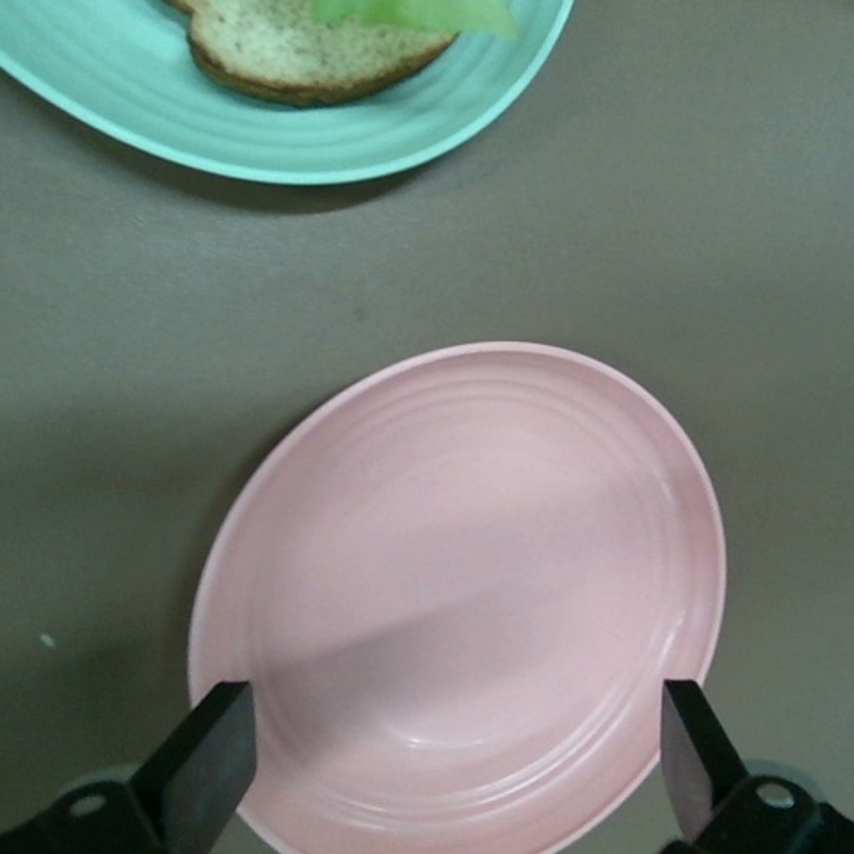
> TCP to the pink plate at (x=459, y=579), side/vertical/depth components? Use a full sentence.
The pink plate at (x=459, y=579) is 6 millimetres to the left, 0 millimetres up and 93 millimetres forward.
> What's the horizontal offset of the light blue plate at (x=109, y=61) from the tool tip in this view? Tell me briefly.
About 95 millimetres to the left, I think.
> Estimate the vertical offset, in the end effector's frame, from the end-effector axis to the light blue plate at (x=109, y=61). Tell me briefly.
Move the gripper 159 millimetres up.
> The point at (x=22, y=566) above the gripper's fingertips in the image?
Yes.
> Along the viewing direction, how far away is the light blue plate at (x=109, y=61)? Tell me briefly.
Roughly 182 millimetres.
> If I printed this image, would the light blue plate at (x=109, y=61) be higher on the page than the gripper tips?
Yes.
